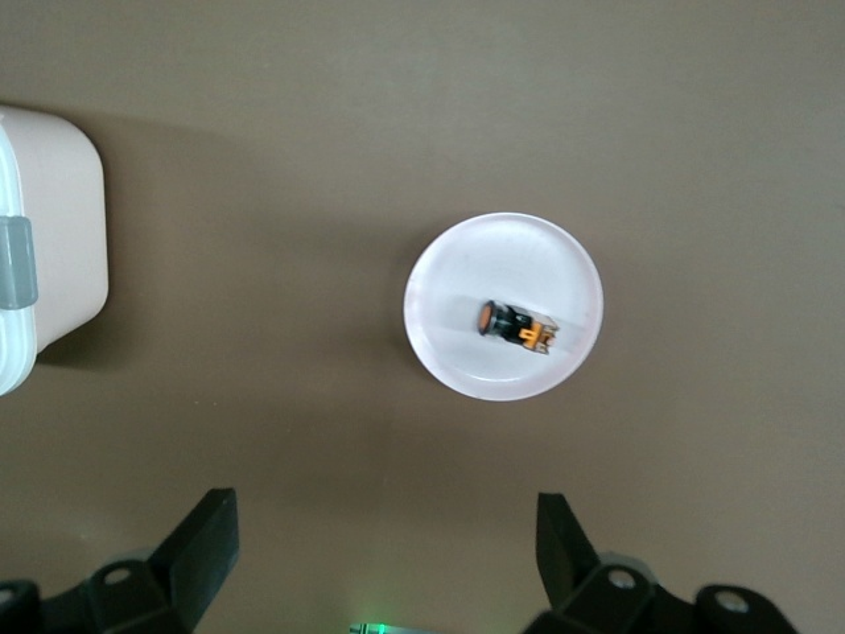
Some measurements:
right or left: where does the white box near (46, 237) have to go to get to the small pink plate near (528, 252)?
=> Right
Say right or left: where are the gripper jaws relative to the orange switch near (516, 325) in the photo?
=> Left
